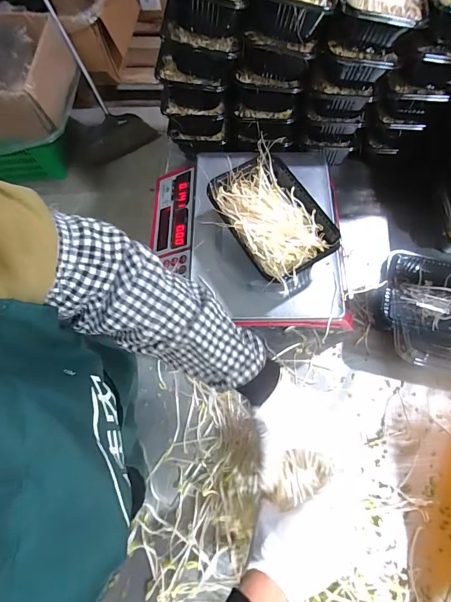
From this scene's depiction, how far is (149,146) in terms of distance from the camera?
5.764 feet

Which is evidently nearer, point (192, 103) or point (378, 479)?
point (378, 479)

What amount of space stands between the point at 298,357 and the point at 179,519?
27.8cm

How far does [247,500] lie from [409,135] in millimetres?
646

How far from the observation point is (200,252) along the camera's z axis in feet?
1.802

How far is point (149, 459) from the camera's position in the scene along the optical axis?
55.3 centimetres

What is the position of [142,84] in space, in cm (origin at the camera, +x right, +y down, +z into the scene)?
(-41.6, -111.5, 182.6)

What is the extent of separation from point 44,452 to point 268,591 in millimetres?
267

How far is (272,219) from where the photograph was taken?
19.39 inches

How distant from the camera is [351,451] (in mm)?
533

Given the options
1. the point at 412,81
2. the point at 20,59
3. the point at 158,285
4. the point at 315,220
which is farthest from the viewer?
the point at 20,59

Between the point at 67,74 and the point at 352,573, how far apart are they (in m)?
1.819

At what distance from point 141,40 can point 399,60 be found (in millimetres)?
1809

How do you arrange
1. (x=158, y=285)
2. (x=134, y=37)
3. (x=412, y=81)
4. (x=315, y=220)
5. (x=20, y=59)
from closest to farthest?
(x=158, y=285) < (x=315, y=220) < (x=412, y=81) < (x=20, y=59) < (x=134, y=37)

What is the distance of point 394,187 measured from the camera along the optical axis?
0.717m

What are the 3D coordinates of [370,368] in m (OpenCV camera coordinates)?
(0.233, 0.105, 0.570)

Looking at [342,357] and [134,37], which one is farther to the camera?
[134,37]

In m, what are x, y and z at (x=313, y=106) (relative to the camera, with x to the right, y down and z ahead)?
(0.155, -0.342, 0.602)

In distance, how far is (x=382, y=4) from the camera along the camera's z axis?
0.428 metres

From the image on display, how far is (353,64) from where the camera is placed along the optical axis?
0.490 m

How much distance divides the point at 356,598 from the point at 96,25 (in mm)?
1960

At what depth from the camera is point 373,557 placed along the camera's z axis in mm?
491
